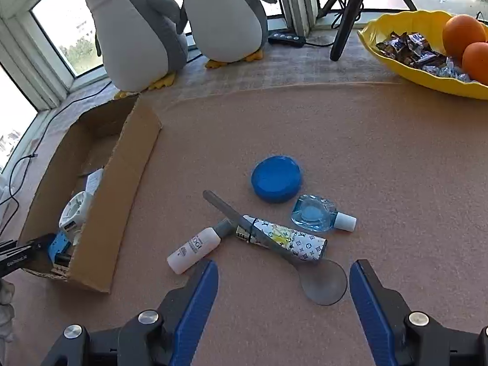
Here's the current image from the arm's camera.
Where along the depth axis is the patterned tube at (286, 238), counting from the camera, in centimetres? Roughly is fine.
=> Depth: 24 centimetres.
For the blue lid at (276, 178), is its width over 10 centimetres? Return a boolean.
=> false
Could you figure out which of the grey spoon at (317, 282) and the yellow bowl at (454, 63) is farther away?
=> My answer is the yellow bowl.
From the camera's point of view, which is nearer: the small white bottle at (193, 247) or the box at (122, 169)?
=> The small white bottle is in front.
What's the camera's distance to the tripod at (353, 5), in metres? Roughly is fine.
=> Close to 0.31 metres.
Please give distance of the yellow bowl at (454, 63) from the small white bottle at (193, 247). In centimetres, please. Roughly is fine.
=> My estimate is 41 centimetres.
